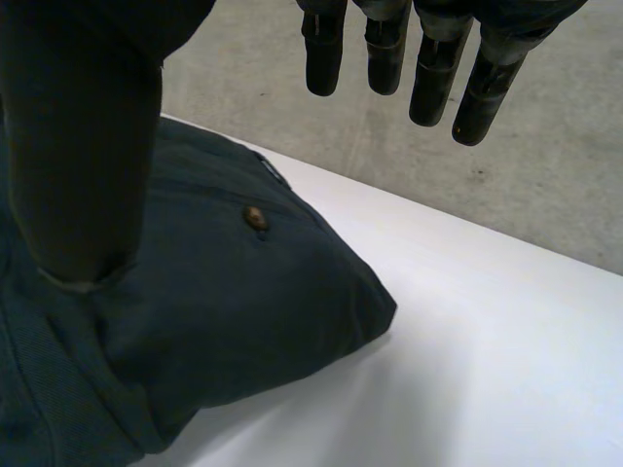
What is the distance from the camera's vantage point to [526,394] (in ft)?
0.866

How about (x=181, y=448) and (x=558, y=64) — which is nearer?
(x=181, y=448)

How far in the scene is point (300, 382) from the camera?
9.30 inches

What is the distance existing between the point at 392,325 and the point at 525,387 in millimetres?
101

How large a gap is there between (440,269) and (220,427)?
297 mm

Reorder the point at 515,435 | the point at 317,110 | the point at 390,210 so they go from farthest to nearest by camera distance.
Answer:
the point at 317,110
the point at 390,210
the point at 515,435

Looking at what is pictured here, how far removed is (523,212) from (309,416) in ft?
1.611

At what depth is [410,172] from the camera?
63.5 cm

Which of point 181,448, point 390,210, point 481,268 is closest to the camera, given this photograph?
point 181,448

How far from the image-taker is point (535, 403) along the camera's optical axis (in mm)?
258

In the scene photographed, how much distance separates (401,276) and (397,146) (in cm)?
31.6

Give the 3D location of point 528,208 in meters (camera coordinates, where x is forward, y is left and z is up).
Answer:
(0.559, -0.323, 0.032)

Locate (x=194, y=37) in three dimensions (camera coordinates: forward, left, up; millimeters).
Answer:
(788, 235, 399)

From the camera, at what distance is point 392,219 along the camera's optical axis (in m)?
0.535

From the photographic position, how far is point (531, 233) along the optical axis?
1.860 feet

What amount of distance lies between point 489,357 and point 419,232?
238 mm

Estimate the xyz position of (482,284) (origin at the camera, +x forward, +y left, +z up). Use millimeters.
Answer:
(407, -186, -58)

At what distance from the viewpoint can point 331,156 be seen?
701 mm

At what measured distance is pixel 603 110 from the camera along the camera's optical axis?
19.12 inches

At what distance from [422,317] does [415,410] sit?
0.104 metres

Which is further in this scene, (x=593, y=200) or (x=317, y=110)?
(x=317, y=110)

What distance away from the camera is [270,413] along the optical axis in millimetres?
211

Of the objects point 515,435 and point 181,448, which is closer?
point 181,448
